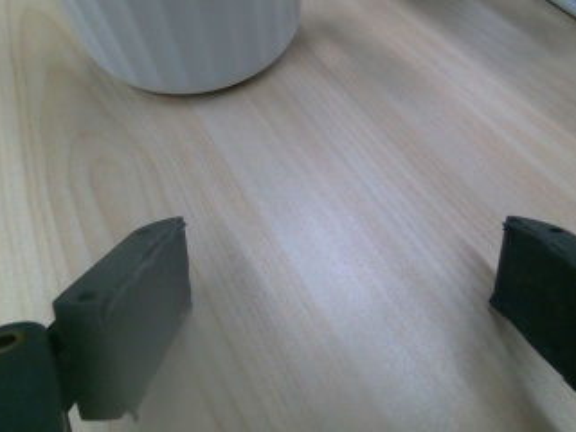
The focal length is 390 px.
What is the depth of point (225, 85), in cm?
13.0
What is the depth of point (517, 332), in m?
0.096
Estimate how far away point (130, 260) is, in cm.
7.0
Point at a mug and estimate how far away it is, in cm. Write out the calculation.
Position in the image: (182, 47)
Endpoints: (85, 46), (285, 46)
Size in the image = 285 − 85 = 200 px
True size ≈ 6.4 cm
Distance from the camera = focal length × true size ÷ size in the image = 390 × 6.4 ÷ 200 = 12.5 cm
